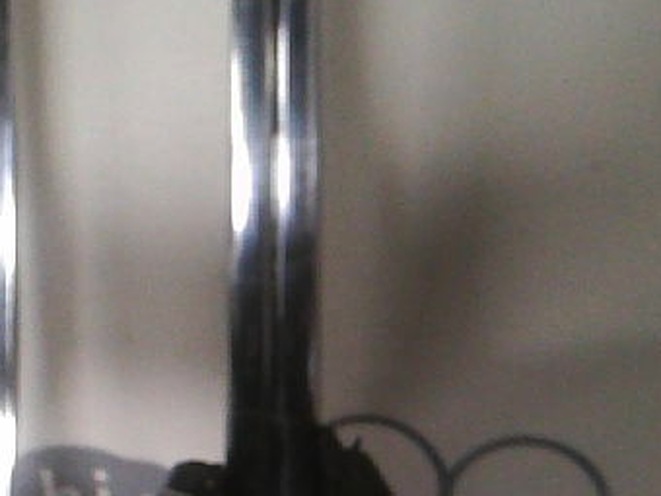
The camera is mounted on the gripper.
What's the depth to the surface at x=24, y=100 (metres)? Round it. 0.13 metres
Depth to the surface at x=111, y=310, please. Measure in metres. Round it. 0.13 metres
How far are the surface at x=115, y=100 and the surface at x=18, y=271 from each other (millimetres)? 29 millimetres
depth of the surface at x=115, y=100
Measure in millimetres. 126 millimetres
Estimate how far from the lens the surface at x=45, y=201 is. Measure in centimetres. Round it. 13 centimetres
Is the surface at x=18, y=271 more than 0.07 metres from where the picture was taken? yes
